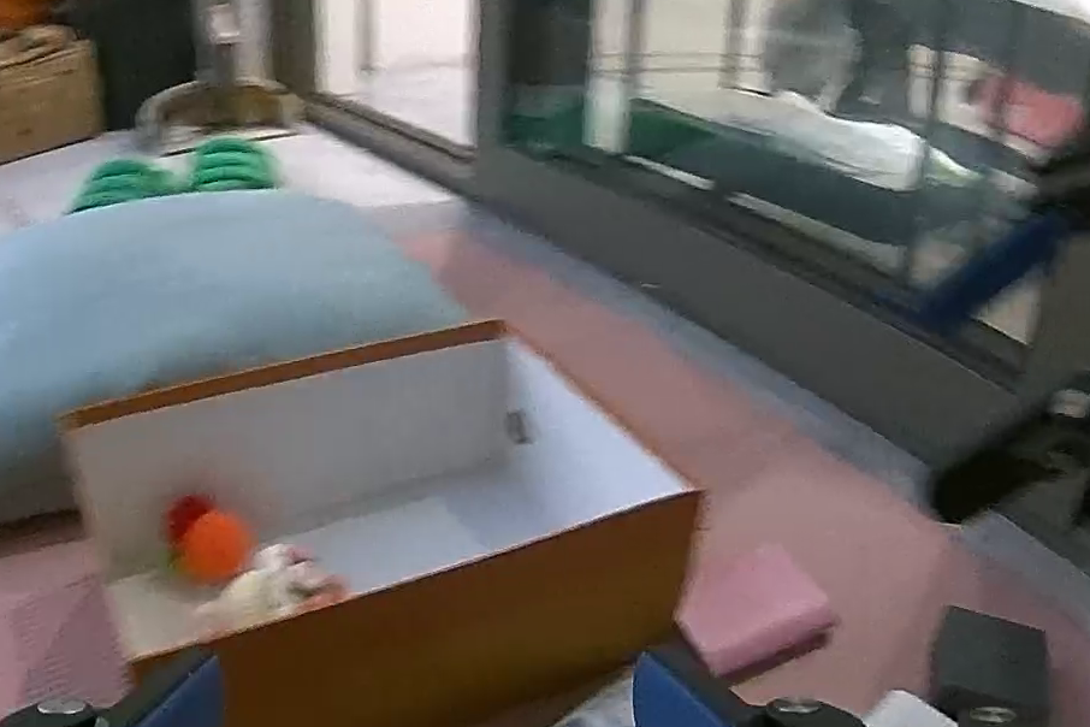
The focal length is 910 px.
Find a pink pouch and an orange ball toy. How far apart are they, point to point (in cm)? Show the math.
Pink pouch: at (753, 612), depth ≈ 50.5 cm
Orange ball toy: at (212, 551), depth ≈ 49.5 cm
Gap across the image ≈ 31.3 cm
Depth gap = 50.5 - 49.5 = 1.0 cm
Total distance = √(gap across the image² + depth gap²) = √(31.3² + 1.0²) = 31.3 cm
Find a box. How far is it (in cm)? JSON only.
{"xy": [526, 551], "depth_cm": 38.5}
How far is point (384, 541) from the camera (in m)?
0.545
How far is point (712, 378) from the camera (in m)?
0.751
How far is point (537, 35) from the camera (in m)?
0.974
